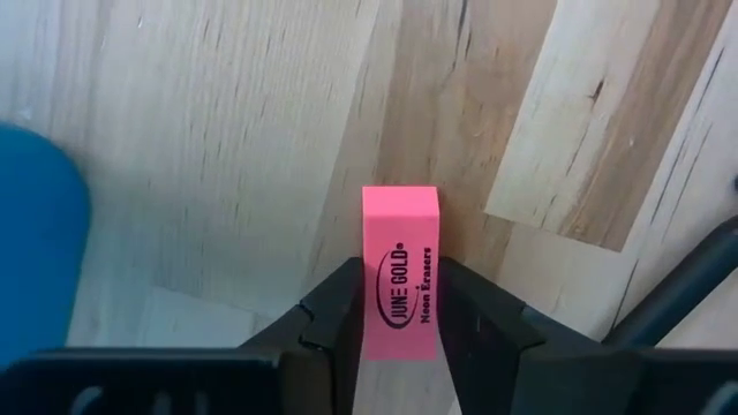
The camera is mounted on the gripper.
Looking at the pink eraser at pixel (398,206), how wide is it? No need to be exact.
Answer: about 0.02 meters
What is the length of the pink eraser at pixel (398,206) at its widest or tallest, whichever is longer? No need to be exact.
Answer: about 0.05 meters
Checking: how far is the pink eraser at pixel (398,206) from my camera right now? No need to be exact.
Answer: about 0.09 meters
